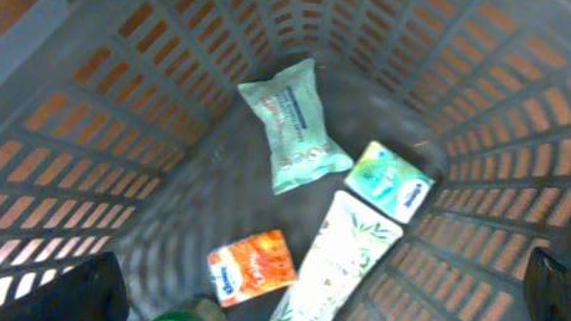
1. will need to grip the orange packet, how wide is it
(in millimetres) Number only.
53
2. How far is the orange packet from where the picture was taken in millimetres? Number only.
387
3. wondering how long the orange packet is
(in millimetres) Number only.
78
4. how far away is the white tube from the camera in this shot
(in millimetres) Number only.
393
